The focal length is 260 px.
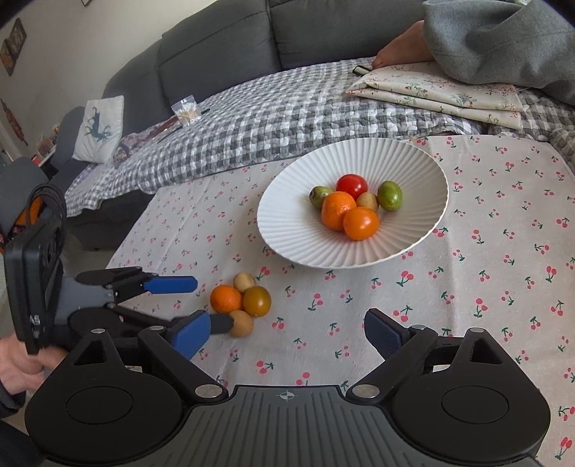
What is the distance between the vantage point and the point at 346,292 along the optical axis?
250mm

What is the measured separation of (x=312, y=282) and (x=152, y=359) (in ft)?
0.703

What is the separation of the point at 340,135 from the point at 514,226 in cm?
29.1

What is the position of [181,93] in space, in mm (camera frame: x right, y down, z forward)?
(-473, -684, 980)

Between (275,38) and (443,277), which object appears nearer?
(443,277)

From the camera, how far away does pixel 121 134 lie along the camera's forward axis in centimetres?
113.0

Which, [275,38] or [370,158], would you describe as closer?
[370,158]

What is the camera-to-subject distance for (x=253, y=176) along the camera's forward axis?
0.456m

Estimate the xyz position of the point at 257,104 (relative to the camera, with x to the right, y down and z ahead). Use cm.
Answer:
(-6.9, -32.6, 54.4)

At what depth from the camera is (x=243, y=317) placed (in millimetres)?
252

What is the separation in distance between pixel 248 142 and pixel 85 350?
0.472 metres

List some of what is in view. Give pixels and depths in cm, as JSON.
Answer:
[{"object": "white ribbed plate", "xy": [288, 223], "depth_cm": 30.6}, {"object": "cherry-print cloth", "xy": [485, 287], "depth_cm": 19.2}]

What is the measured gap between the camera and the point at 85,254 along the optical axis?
144.8 cm

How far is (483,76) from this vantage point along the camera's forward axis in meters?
0.294

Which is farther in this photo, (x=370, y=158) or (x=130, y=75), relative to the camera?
(x=130, y=75)

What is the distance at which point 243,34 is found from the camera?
0.750 meters

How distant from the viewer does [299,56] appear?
736mm

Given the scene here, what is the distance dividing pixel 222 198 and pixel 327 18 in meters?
0.701
